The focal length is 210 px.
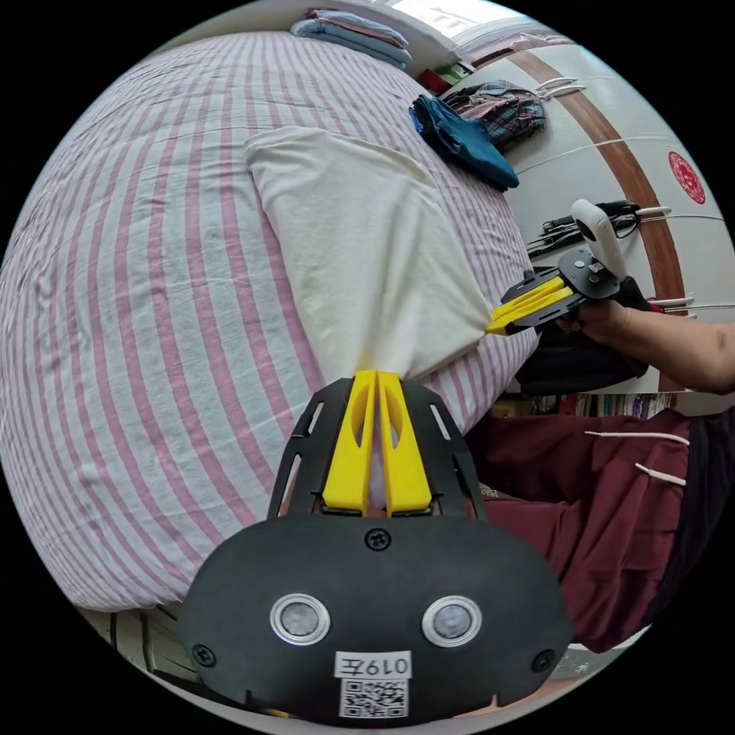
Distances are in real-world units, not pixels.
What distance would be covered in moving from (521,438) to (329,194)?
18.15 inches

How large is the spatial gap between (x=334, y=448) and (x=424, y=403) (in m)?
0.04

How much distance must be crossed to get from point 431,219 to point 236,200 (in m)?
0.20

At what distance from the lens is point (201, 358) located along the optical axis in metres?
0.11

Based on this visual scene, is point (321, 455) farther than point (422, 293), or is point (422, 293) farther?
point (422, 293)

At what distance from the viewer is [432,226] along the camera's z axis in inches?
8.05

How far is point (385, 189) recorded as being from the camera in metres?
0.18

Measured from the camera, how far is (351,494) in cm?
6.2

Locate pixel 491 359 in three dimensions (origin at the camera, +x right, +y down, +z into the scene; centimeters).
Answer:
(17.0, -1.7, 28.2)

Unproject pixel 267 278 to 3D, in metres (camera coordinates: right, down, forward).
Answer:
(-0.076, -0.068, 0.138)

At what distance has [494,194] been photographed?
0.38 m

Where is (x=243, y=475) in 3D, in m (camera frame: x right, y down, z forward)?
(-0.085, 0.068, 0.118)

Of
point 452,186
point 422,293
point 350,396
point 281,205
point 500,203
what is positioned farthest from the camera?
point 500,203

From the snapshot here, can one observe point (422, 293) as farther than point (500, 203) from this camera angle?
No

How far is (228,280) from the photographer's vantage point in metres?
0.12

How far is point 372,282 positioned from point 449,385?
0.13 m

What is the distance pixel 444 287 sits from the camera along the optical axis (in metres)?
0.21

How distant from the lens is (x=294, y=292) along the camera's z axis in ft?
0.46

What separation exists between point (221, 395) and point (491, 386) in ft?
1.02

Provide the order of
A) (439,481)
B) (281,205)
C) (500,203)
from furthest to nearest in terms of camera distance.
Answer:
(500,203)
(281,205)
(439,481)

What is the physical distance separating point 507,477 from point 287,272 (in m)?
0.47

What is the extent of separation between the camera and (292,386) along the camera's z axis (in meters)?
0.14

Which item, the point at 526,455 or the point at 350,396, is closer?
the point at 350,396
